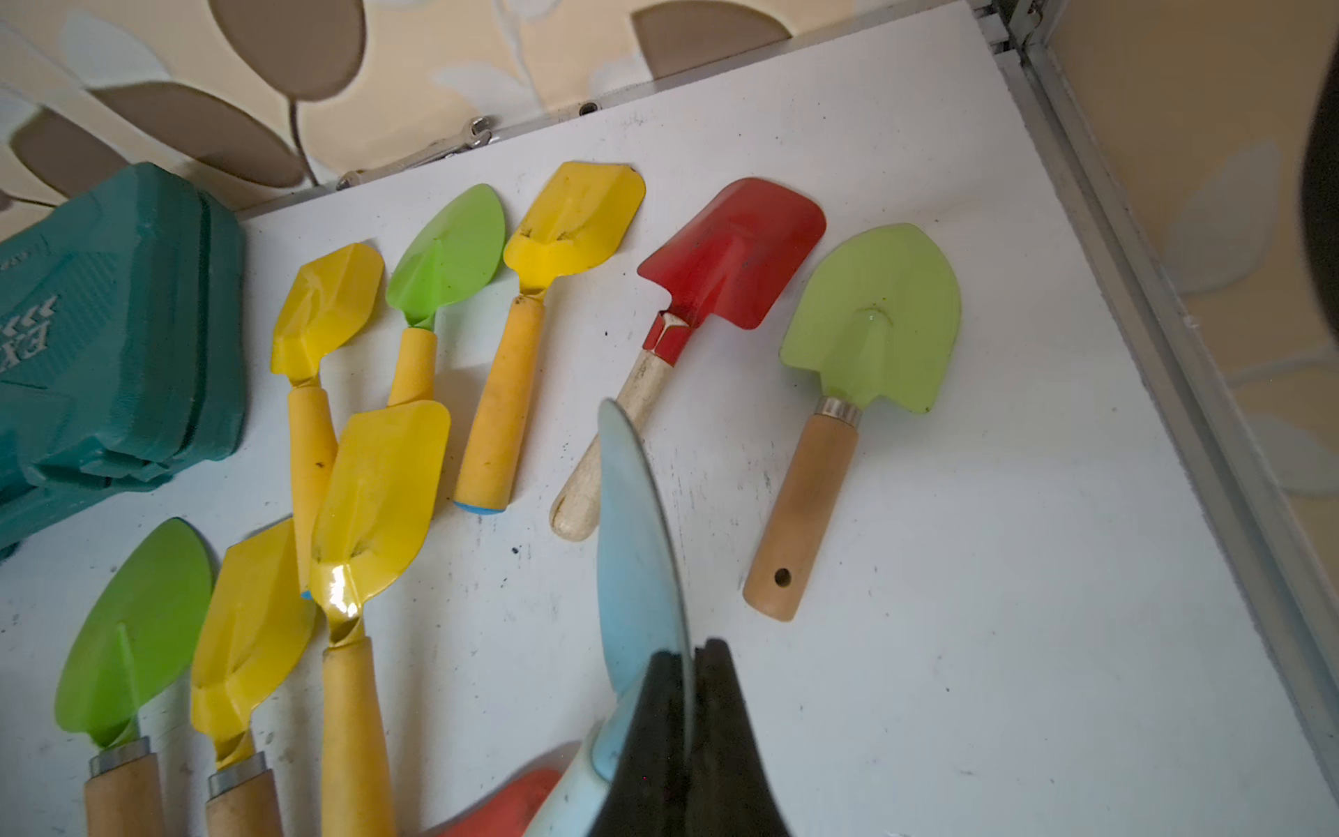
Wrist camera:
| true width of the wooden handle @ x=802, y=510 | 2 centimetres |
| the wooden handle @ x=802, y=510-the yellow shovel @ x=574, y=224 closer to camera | the wooden handle |
